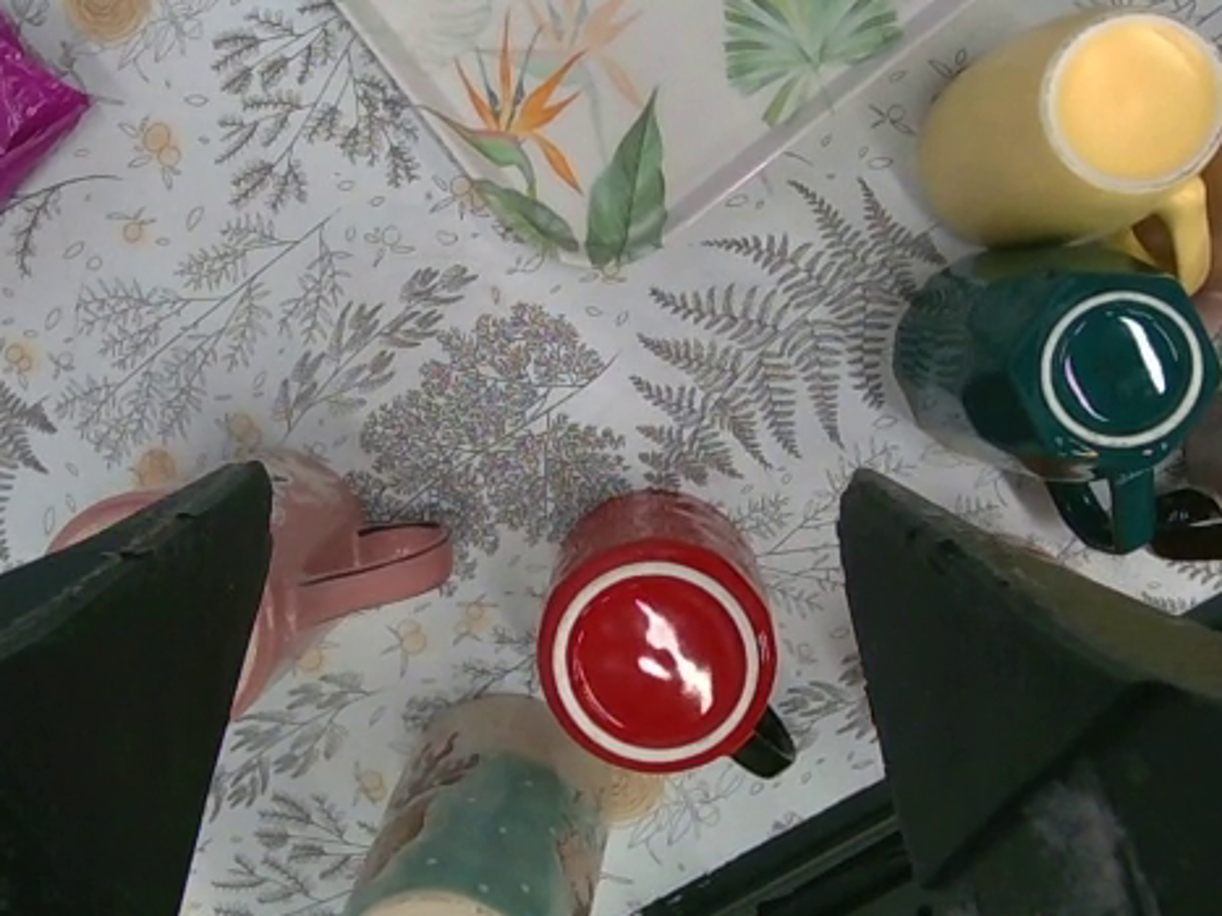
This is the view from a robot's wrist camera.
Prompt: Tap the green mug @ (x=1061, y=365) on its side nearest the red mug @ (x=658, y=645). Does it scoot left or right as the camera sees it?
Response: right

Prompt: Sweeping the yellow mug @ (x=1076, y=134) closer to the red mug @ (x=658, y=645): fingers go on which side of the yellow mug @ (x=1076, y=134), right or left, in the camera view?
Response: right

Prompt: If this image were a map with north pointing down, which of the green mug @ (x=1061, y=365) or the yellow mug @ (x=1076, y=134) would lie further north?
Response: the green mug

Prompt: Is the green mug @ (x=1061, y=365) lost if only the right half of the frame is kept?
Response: no

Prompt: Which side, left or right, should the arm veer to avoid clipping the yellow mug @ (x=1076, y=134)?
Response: left

